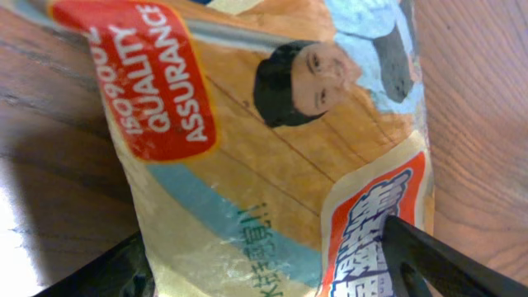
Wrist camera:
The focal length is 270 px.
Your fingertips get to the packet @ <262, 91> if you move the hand 0.1 cm right, 5.8 cm up and 1.3 cm back.
